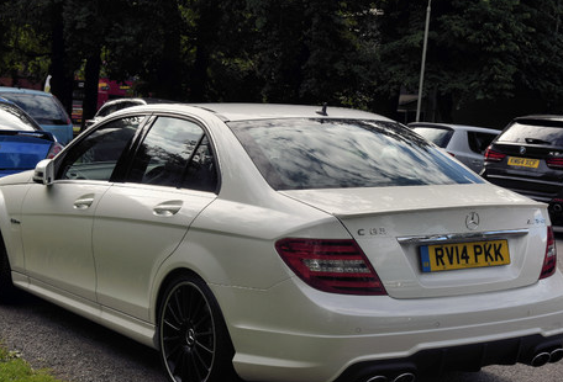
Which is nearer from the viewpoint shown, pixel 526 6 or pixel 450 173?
pixel 450 173

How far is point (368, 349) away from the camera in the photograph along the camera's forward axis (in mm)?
3903

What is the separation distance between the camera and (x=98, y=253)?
532 cm

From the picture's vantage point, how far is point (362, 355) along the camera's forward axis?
3900mm

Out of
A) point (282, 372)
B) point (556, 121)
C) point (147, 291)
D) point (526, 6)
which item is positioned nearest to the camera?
point (282, 372)

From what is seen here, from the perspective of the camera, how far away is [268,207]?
4206mm

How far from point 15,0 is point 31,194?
3825 cm

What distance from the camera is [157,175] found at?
509cm

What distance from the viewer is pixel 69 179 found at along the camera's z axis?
19.5 feet

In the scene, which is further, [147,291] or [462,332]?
[147,291]

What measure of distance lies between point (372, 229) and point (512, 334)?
0.90 meters

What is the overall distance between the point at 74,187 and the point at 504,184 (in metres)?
9.35

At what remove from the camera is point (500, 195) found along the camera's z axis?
4627 mm

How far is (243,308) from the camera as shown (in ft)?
13.6

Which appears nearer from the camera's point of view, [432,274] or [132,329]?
[432,274]

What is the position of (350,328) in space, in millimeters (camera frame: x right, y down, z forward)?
(294, 591, 3874)

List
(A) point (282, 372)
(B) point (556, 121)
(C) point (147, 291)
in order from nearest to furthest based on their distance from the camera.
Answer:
(A) point (282, 372) → (C) point (147, 291) → (B) point (556, 121)

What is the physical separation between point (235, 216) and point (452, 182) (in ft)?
4.07

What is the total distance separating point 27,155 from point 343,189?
605cm

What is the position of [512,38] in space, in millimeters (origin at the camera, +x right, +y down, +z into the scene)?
(8155, -5367, 32131)

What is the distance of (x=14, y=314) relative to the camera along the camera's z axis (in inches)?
251

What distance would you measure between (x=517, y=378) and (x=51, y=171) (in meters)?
3.27

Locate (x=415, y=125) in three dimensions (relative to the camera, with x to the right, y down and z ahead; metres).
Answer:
(2.67, -1.32, 18.14)
